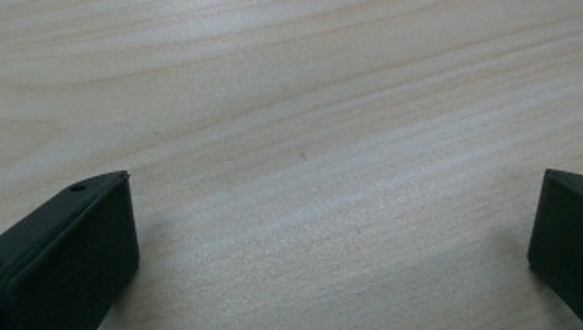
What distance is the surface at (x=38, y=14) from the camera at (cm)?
The surface at (x=38, y=14) sits about 13.6 centimetres away.
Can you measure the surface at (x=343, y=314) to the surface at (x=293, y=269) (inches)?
Close to 0.6 inches.
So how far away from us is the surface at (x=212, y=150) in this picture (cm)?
Close to 11.2 centimetres.
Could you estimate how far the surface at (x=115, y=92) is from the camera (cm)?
Close to 12.1 centimetres.
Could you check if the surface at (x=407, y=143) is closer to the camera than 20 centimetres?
Yes
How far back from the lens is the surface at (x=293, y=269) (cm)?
9.8 centimetres or so.
